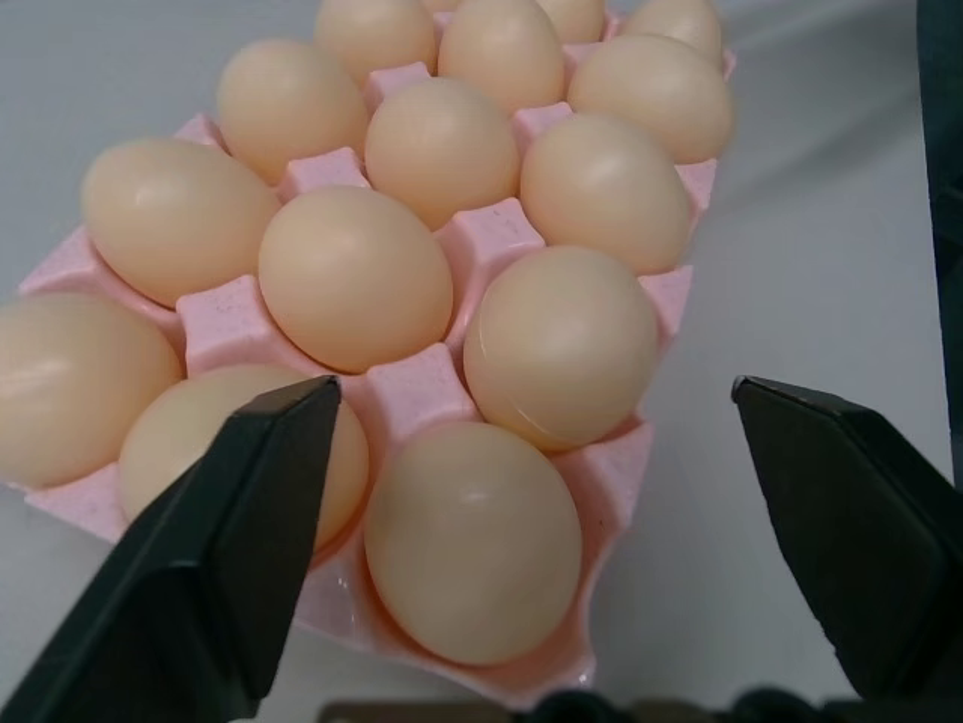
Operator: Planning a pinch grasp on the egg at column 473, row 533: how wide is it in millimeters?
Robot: 39mm
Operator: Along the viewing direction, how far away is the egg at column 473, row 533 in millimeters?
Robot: 94mm
